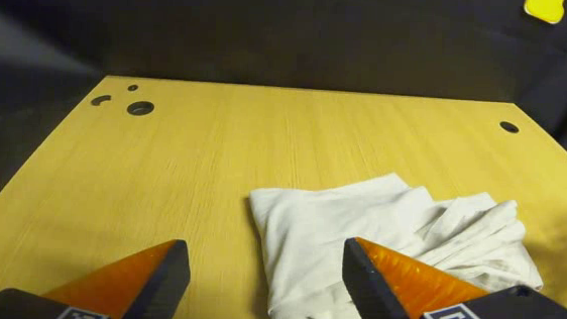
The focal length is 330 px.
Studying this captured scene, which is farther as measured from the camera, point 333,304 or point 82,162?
point 82,162

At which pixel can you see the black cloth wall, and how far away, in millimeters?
(244, 23), 563 millimeters

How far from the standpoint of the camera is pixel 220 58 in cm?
64.0

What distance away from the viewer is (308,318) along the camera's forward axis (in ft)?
0.970

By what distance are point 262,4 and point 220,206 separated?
40.8cm

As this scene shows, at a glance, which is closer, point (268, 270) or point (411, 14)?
point (268, 270)

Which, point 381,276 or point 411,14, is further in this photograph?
point 411,14

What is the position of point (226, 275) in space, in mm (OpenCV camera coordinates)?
(-62, 154, 349)

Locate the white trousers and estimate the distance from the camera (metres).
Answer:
[389, 237], 0.380 metres

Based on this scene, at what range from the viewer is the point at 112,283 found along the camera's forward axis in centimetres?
10.7

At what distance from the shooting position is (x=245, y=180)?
49.0 centimetres

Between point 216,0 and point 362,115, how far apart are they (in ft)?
1.342

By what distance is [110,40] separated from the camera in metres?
0.576

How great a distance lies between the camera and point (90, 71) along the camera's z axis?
2.176 ft

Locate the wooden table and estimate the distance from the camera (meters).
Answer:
(184, 156), 0.515 meters

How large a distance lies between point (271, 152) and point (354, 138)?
172 millimetres

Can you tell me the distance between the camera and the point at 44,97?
0.671 metres

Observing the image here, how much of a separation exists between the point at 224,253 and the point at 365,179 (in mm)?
264

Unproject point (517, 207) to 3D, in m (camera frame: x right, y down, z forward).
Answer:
(0.416, 0.122, 0.467)

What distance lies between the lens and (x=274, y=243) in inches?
14.81
